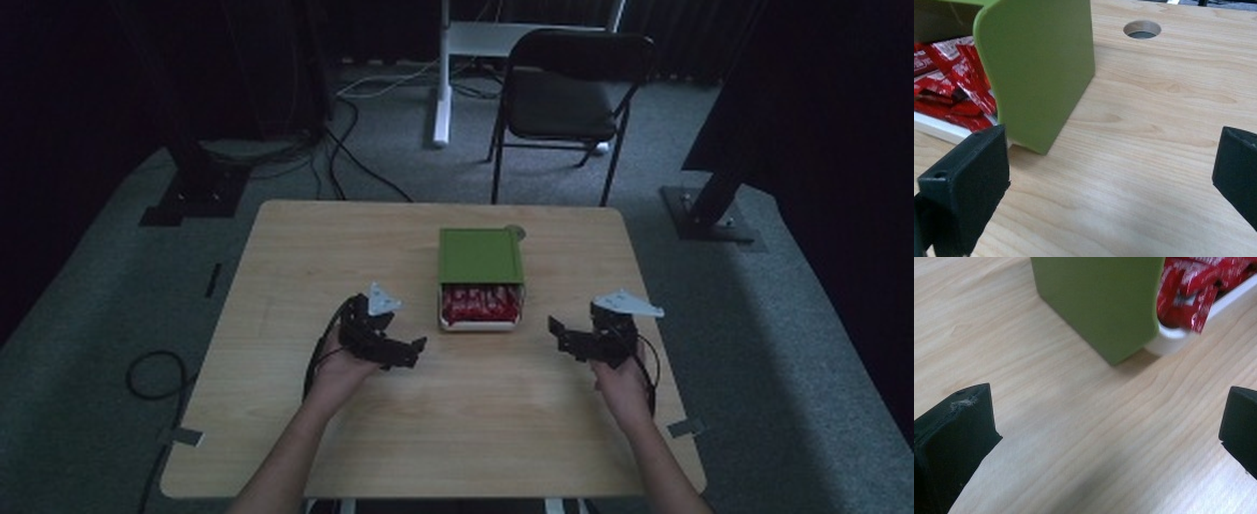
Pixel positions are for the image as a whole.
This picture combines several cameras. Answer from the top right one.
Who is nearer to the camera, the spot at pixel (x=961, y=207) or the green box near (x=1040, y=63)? the spot at pixel (x=961, y=207)
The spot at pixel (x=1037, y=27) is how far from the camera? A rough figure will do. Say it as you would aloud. sixteen centimetres
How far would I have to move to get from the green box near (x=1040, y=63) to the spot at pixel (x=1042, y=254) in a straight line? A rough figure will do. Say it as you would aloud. thirteen centimetres
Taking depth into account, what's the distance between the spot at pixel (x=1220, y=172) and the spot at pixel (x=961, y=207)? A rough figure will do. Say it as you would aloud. nine centimetres
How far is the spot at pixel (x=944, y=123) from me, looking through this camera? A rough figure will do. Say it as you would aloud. seventeen centimetres
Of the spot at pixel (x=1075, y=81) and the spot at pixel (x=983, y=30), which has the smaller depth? the spot at pixel (x=983, y=30)
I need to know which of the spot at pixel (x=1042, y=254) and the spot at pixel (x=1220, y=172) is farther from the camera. the spot at pixel (x=1042, y=254)
